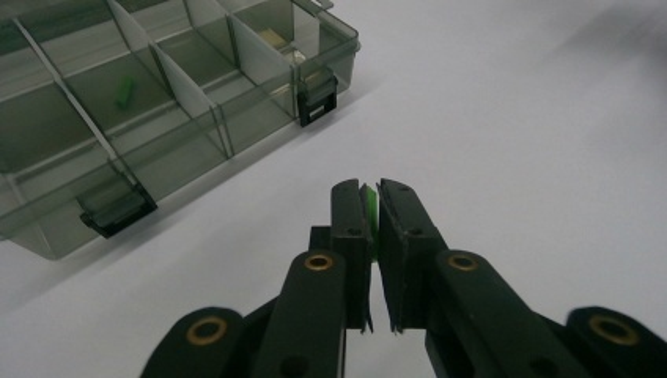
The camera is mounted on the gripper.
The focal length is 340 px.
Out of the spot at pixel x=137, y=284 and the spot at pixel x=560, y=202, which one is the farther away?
the spot at pixel x=560, y=202
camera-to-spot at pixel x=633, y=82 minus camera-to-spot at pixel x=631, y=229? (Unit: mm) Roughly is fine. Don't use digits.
seventy-one millimetres
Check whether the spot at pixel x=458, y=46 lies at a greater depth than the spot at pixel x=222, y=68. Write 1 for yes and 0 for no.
1
